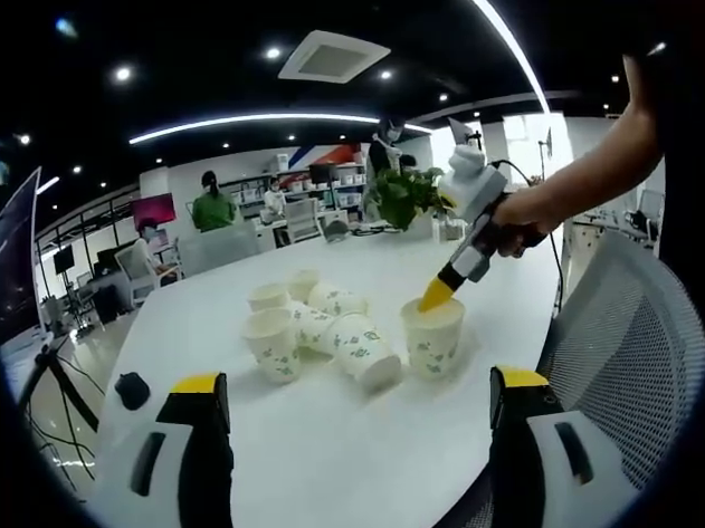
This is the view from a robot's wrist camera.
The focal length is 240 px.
> distance from the tipped cup located at (363, 353) to the white table located at (330, 464) (m)?
Approximately 0.126 m.
> Looking at this photo, what's the depth of the potted plant located at (402, 194) (m)?
Somewhere near 0.813 m.
> whats closer to the camera the tipped cup located at (363, 353) or the white table located at (330, 464)
the white table
> What's the length of the vector from the potted plant located at (402, 194) to the point at (178, 194) (m)?
Around 5.185 m, point to point.
